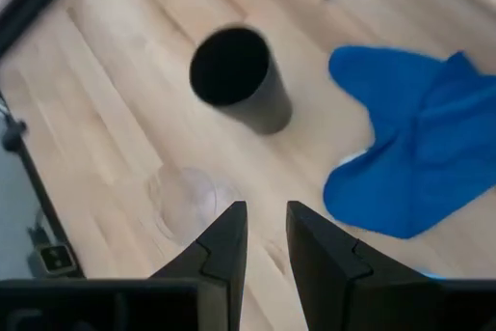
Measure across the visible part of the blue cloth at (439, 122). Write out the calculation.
Actual size ≈ 16.6 cm
Edge pixels: (435, 223), (442, 61)
Size in the image = √((442 − 435)² + (223 − 61)²) = 162 px
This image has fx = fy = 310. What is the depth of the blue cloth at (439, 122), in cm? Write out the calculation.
Depth = focal length × actual size / size in the image = 310 × 16.6 / 162 = 31.8 cm
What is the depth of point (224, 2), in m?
0.44
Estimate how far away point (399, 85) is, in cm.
33.0
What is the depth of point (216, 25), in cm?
43.6
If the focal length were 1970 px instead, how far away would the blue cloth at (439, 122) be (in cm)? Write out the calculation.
Depth = focal length × actual size / size in the image = 1970 × 16.6 / 162 = 201.9 cm
